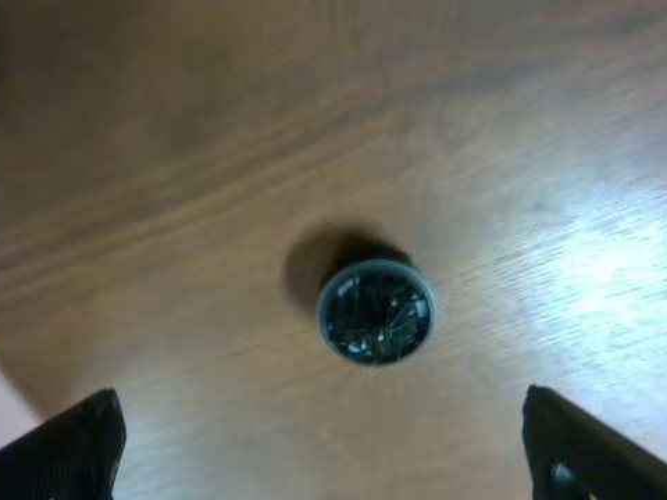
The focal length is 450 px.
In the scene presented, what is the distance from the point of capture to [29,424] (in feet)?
0.81

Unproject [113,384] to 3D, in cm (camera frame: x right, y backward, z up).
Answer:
(-11.9, -23.7, -7.2)

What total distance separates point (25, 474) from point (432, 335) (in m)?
0.19

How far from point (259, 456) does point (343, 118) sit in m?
0.19

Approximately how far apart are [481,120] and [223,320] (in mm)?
151

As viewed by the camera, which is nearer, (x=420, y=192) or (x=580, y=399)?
(x=420, y=192)

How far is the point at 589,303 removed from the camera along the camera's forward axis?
0.22 metres

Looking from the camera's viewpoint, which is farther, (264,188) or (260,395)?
(260,395)

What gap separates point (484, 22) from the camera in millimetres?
177

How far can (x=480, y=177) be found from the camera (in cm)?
20.0

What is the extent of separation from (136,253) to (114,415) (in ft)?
0.43

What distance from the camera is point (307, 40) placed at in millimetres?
178

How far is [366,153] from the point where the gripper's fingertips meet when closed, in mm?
127

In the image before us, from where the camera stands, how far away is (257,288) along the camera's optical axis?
0.713ft

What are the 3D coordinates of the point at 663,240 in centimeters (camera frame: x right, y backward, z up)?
(15.1, -21.2, 0.4)

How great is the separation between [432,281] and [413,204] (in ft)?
0.13

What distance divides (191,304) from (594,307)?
0.20 m

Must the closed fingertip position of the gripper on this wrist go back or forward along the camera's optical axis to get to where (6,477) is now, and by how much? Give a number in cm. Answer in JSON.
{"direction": "back", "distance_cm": 3.4}

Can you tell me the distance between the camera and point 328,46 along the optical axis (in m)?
0.18

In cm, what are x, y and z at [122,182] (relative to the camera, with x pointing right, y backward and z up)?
(-9.5, -19.7, 3.0)

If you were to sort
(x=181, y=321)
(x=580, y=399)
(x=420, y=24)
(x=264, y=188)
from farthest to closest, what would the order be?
(x=580, y=399) → (x=181, y=321) → (x=264, y=188) → (x=420, y=24)

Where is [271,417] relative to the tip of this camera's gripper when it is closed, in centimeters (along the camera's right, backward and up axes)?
(-2.9, -15.2, -5.8)

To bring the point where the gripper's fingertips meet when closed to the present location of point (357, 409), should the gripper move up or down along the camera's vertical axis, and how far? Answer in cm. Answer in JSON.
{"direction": "down", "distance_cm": 5.1}

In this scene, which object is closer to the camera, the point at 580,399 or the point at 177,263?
the point at 177,263

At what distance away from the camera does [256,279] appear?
216 millimetres

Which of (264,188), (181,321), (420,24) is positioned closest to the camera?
(420,24)

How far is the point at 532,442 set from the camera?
91 mm
